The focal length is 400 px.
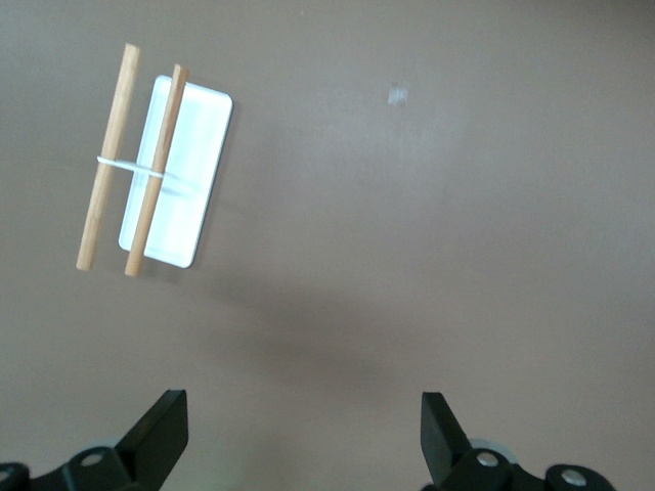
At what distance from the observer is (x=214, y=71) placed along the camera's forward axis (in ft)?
1.709

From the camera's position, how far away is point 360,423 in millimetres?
569

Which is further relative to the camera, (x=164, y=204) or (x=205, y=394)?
(x=205, y=394)

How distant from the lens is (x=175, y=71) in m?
0.422

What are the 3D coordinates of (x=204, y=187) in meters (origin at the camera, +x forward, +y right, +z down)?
(0.535, -0.171, -0.084)

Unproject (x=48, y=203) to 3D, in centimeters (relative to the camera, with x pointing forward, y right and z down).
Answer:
(55.3, -39.7, -6.6)

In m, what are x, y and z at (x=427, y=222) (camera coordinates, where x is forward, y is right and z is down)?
(0.531, 0.129, -0.037)

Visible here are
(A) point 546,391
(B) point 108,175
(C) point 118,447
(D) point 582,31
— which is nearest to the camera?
(C) point 118,447

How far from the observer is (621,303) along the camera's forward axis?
0.531 meters

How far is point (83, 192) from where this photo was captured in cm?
54.8

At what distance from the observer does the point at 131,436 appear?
11.6 centimetres

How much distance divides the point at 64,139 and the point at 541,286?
682 millimetres

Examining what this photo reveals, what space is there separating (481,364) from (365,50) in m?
0.450

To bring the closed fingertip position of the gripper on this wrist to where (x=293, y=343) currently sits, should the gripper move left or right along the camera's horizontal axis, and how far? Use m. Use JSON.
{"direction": "left", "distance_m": 0.043}

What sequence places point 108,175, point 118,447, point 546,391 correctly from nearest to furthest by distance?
1. point 118,447
2. point 108,175
3. point 546,391

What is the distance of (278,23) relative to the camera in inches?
20.06

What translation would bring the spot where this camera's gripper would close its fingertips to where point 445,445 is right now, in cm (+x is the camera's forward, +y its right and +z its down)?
(-4.8, 4.4, -0.5)

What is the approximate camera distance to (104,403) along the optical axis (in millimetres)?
585

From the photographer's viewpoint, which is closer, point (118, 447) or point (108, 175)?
point (118, 447)

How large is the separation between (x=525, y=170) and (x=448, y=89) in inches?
5.73

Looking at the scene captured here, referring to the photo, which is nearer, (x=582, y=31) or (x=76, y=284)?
(x=582, y=31)

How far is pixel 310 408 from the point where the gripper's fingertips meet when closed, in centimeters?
43.9

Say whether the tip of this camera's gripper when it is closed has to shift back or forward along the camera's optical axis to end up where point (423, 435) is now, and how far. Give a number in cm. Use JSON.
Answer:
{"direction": "back", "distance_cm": 2.1}

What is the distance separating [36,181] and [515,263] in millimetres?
670

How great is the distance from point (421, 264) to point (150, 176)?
13.81 inches

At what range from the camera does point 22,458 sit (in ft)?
1.977
